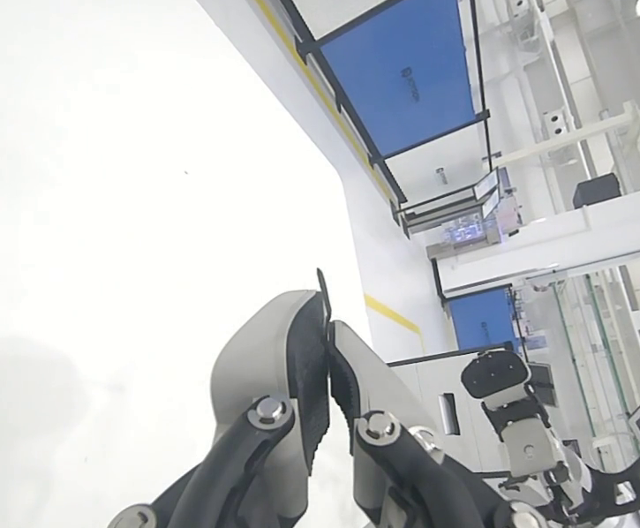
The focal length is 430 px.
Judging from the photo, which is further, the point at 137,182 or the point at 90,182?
the point at 137,182

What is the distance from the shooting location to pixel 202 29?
459mm

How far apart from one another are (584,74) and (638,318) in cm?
324.0

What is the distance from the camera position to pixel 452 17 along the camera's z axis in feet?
8.749

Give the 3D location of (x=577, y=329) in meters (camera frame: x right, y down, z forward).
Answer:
(3.529, 0.911, 5.227)

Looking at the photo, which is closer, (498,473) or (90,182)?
(90,182)

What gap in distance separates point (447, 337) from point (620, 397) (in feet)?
7.852

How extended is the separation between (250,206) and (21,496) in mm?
324

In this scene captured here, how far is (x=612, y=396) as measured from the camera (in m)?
4.871

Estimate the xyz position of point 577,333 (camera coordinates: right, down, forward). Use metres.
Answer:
(3.526, 0.958, 5.216)

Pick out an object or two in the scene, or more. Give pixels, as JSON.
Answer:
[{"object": "thin black zip tie", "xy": [323, 290]}]

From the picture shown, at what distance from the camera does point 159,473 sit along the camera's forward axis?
23.4cm

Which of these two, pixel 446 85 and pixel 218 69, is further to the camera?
pixel 446 85

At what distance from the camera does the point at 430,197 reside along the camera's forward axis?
434.8 cm

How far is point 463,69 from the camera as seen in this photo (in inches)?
117.83

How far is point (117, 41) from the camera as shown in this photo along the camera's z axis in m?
0.335

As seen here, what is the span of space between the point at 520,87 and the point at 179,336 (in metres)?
5.969

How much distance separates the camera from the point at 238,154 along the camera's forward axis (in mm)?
452
